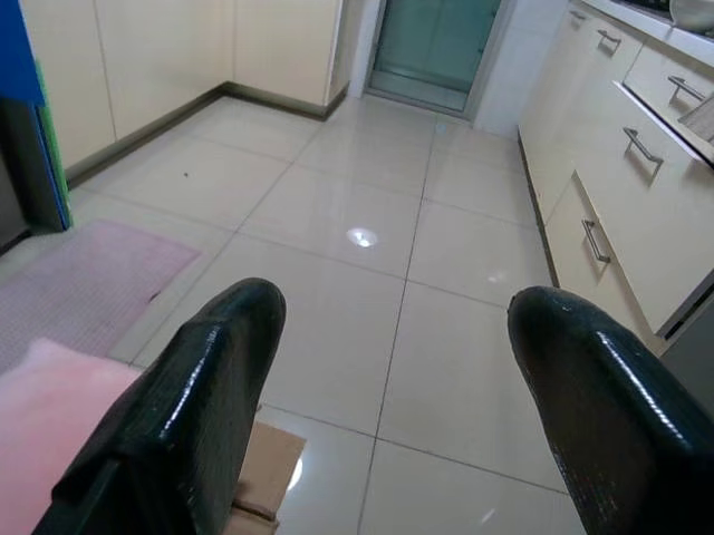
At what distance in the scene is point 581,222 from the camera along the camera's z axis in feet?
4.089

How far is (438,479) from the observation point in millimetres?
921

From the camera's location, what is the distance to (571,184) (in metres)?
1.375

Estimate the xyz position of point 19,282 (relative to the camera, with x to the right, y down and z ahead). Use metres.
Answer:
(-0.820, 0.035, 1.087)

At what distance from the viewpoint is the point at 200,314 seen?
84 millimetres

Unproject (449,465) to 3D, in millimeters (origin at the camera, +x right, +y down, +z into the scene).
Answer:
(191, 415, 945)

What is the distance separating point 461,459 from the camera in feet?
3.143

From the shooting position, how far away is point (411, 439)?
972mm

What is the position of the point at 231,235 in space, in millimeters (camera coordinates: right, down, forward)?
(-382, -97, 1361)

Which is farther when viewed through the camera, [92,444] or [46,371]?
[46,371]

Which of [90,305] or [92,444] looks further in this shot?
[90,305]

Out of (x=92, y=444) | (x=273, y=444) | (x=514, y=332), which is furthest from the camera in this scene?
(x=273, y=444)

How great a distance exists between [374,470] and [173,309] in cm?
61.1

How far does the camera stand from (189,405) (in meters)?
0.060

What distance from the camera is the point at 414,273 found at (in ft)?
4.534

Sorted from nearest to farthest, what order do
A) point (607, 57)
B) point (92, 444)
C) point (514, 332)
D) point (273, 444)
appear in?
point (92, 444) → point (514, 332) → point (273, 444) → point (607, 57)

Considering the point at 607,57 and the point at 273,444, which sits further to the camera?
the point at 607,57

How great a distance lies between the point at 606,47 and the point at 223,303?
1.681 meters

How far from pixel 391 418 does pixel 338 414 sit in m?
0.117

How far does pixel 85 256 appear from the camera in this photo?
3.893 feet

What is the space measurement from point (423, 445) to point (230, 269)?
26.94 inches

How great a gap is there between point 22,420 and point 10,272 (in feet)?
2.882

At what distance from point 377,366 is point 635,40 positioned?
3.672 ft
